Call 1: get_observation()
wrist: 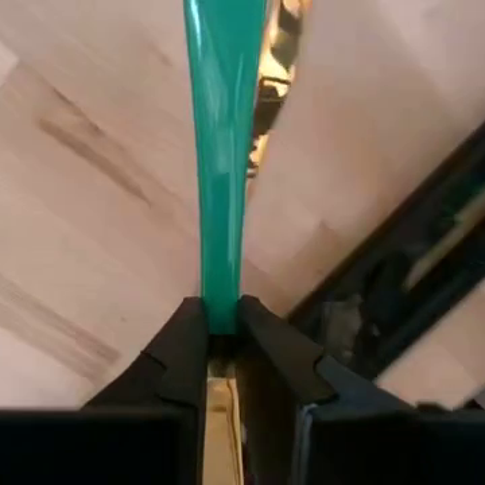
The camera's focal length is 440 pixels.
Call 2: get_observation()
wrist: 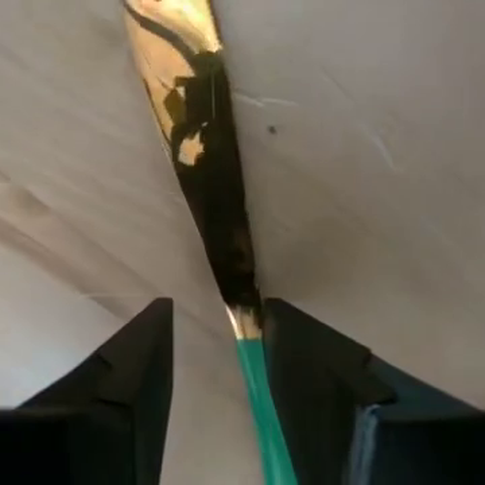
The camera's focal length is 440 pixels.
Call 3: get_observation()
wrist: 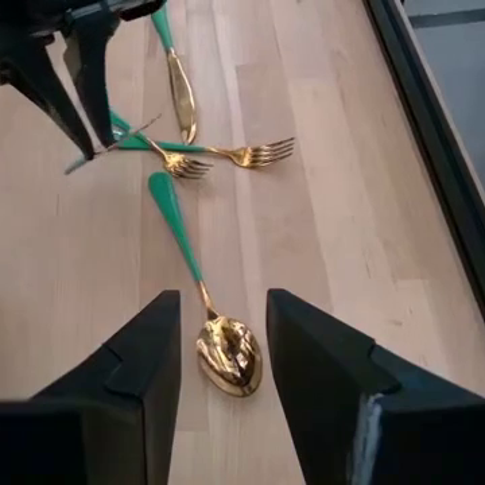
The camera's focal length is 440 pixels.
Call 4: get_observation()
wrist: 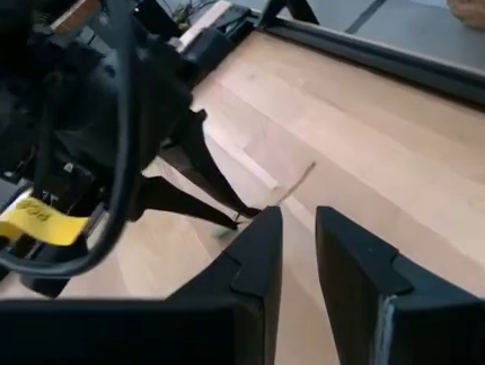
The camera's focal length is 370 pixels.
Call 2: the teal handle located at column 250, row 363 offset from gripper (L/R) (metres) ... 0.006 to the right
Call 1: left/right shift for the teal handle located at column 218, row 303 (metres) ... 0.002 to the left
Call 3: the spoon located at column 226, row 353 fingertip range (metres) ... 0.191
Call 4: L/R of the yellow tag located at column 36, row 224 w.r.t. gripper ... left
